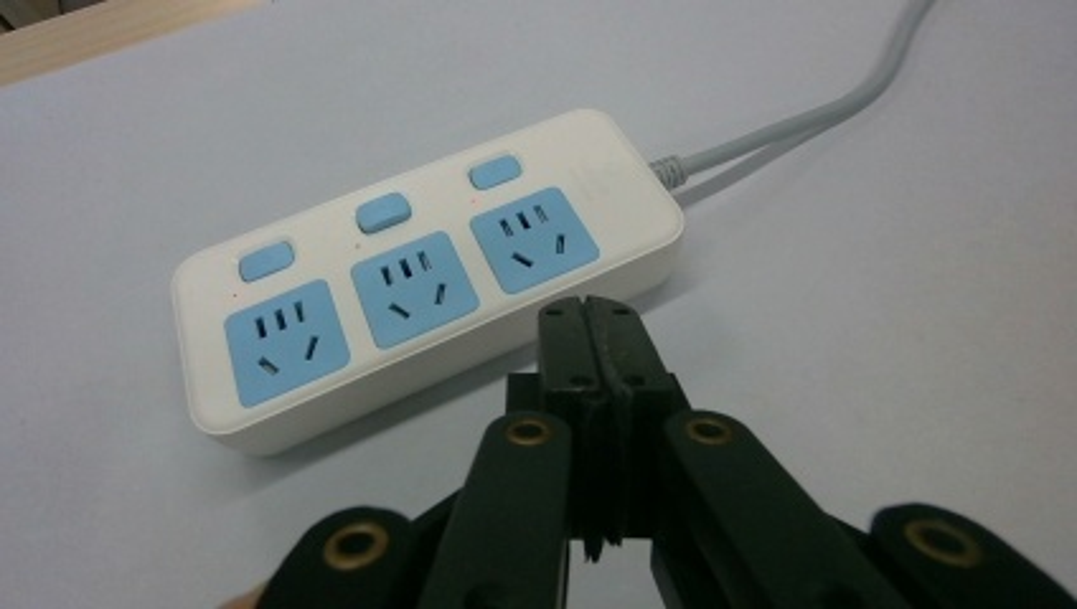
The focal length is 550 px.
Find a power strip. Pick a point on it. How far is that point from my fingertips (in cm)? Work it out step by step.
Where the fingertips would meet: pixel (585, 341), depth ≈ 11.4 cm
Power strip: pixel (387, 288), depth ≈ 17.6 cm
Ahead = object depth - fingertip depth = 17.6 - 11.4 = 6.2 cm
Right of the fingertips ≈ -5.8 cm
Down from the fingertips ≈ -1.3 cm
Straight-line distance = √(ahead² + right² + down²) = √(6.2² + (-5.8)² + (-1.3)²) = 8.6 cm
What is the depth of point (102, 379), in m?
0.199
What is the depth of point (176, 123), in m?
0.264
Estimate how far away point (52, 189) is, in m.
0.247
